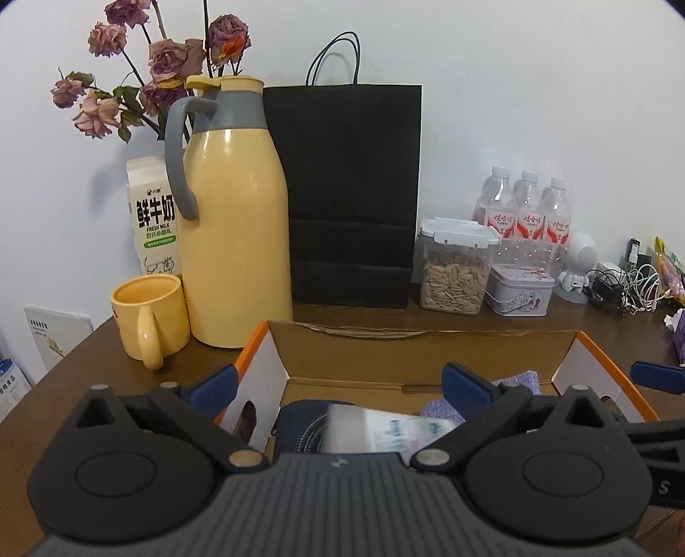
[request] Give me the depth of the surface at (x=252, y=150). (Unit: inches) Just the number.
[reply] 12.2
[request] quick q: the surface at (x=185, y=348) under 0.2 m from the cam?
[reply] No.
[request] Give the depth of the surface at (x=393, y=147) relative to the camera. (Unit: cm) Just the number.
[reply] 39.7
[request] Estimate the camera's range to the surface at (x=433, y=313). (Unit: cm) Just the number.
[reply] 46.3
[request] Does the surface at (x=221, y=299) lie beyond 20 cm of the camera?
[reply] Yes.
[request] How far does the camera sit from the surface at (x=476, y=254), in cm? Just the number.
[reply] 42.2
